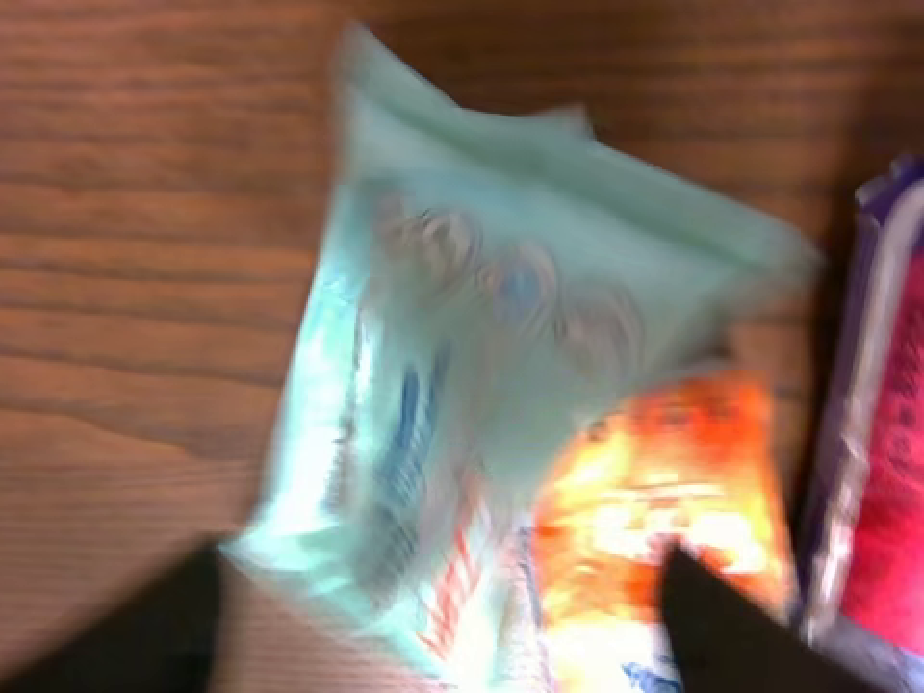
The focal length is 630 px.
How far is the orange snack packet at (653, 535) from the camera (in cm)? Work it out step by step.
Physical size ~ 4.9 cm
Endpoints: (533, 550), (783, 520)
Size in pixels = sqrt((783 - 533)**2 + (550 - 520)**2) = 252 px
Distance = focal length * physical size / size in pixels = 630 * 4.9 / 252 = 12.2 cm
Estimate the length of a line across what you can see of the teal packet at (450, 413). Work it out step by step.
Physical size ~ 14.3 cm
Endpoints: (341, 632), (588, 138)
Size in pixels = sqrt((588 - 341)**2 + (632 - 138)**2) = 552 px
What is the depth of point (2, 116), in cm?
15.3
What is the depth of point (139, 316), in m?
0.160
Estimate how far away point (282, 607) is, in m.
0.173
